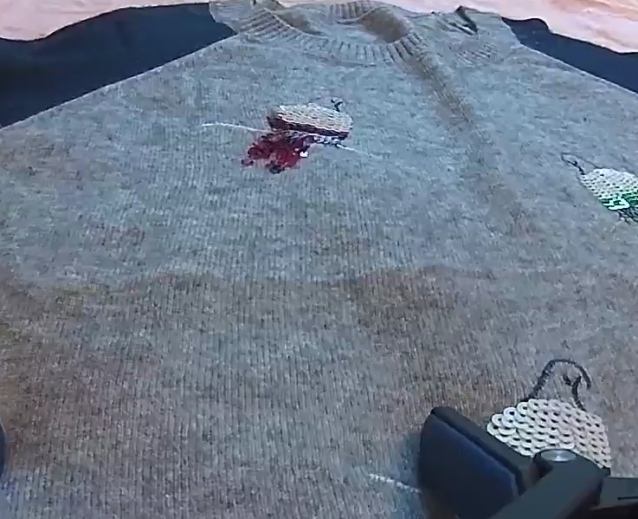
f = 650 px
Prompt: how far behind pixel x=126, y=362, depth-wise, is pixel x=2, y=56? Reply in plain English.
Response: The front-to-back separation from pixel x=126, y=362 back to pixel x=2, y=56 is 0.130 m.

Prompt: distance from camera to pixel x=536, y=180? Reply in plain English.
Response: Seen from the camera, pixel x=536, y=180 lies at a depth of 0.245 m.

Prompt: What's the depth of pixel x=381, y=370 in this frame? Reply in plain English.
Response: The camera is separated from pixel x=381, y=370 by 0.159 m.

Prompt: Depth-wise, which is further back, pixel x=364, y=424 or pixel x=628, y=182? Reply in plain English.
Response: Between pixel x=628, y=182 and pixel x=364, y=424, the one that lies farther from the camera is pixel x=628, y=182.

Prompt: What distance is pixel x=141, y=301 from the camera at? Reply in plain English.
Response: The z-distance from the camera to pixel x=141, y=301 is 0.167 m.

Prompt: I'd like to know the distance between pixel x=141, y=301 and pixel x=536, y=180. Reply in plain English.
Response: The segment joining pixel x=141, y=301 and pixel x=536, y=180 has a length of 0.160 m.

